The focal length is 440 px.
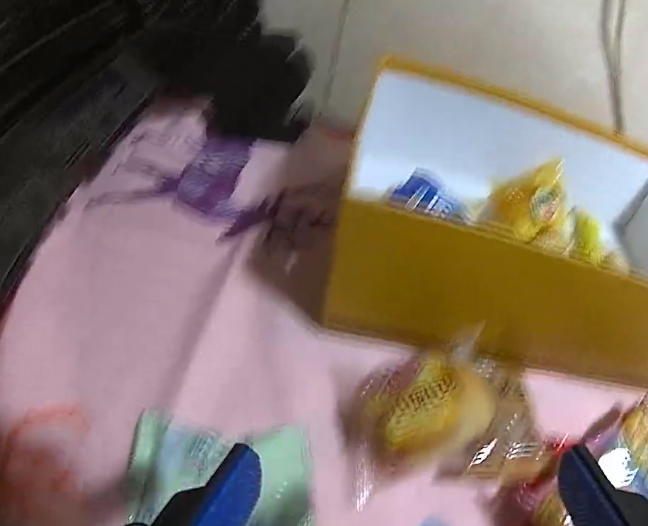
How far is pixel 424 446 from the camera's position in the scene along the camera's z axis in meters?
0.214

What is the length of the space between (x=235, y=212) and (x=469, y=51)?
0.302 metres

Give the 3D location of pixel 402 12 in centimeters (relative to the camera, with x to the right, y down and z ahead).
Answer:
(6.9, -27.2, 40.7)

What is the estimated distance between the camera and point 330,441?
247 mm

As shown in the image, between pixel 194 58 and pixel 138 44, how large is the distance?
6.6cm

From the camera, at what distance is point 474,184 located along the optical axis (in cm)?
44.1

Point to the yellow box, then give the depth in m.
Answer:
(521, 297), 0.235 m

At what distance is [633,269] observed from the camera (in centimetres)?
39.6

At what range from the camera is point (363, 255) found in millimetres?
238

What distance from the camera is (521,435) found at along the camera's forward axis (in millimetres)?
230

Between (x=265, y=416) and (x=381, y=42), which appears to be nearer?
(x=265, y=416)

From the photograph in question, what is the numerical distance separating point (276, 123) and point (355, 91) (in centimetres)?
11.0

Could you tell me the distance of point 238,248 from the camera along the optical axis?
0.343 meters

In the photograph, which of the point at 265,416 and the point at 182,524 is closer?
the point at 182,524

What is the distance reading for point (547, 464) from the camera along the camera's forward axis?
0.216 meters

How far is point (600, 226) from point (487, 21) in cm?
26.8

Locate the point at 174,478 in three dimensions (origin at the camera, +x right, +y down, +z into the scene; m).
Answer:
(-0.085, 0.110, 0.204)

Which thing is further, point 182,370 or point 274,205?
point 274,205
